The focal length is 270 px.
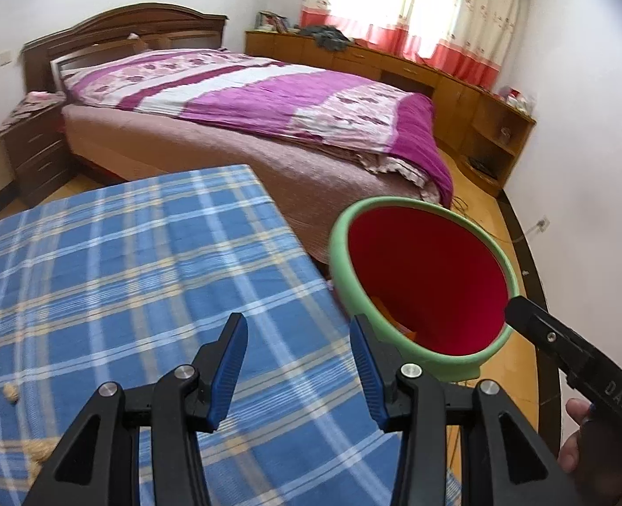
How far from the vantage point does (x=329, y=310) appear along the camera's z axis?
0.827ft

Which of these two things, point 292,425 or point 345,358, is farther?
point 345,358

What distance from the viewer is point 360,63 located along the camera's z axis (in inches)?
92.39

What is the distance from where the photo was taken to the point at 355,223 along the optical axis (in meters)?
0.326

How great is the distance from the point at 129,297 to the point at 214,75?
1527 millimetres

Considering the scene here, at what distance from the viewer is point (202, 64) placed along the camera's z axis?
1505 mm

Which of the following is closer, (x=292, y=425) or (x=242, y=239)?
(x=292, y=425)

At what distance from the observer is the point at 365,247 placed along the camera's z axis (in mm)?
388

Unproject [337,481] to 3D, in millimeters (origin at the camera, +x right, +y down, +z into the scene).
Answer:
(21, 164, 143)

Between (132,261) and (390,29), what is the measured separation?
3.361 meters

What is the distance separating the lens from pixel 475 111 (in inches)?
77.31

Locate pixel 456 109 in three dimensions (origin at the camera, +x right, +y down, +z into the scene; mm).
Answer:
(1455, -1413, 2135)

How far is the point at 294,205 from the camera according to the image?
73.1cm

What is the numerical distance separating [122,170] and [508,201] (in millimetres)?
2543

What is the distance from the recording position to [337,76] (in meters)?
1.636

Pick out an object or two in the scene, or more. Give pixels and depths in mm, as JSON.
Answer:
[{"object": "purple quilt", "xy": [260, 99], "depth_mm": 812}]

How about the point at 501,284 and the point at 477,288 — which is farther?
the point at 477,288

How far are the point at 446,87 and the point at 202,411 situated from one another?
9.900ft
